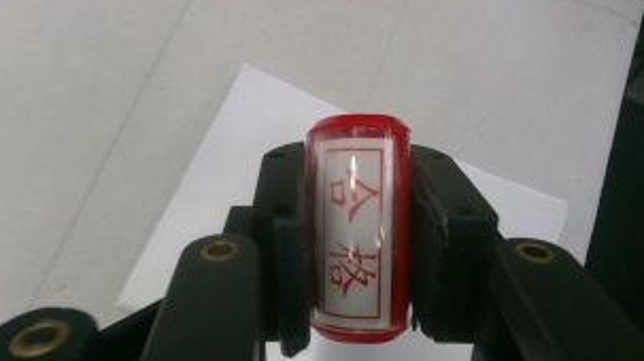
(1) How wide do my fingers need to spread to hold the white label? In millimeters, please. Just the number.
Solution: 15
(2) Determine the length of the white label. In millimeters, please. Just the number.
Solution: 40
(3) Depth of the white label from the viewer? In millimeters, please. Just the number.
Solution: 96
